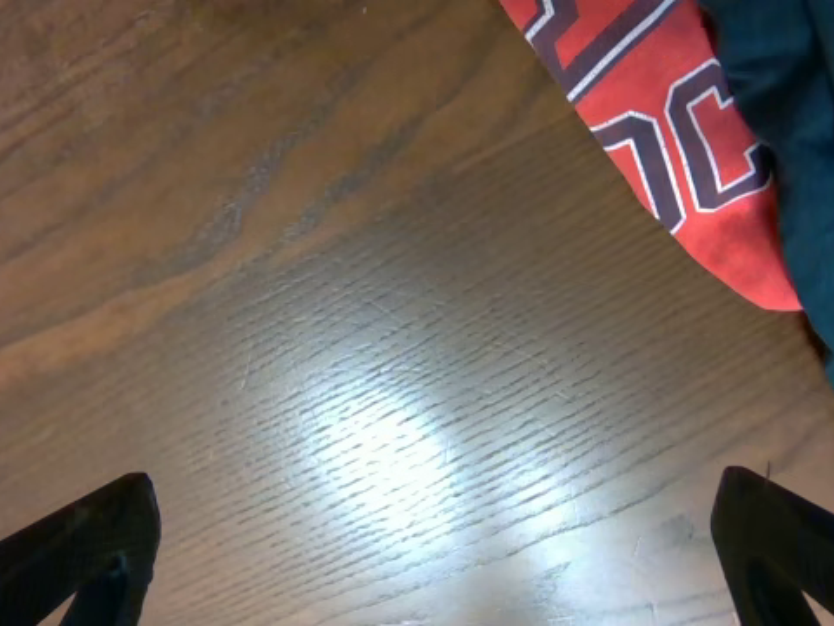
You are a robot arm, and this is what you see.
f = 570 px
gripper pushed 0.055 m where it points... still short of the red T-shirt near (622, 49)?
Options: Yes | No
Yes
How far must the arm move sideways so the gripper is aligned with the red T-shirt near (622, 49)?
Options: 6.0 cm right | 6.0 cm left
6.0 cm right
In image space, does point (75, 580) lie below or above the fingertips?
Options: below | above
below
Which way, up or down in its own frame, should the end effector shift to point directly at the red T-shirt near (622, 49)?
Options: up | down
up
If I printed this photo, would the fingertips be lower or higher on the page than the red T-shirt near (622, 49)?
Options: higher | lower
lower
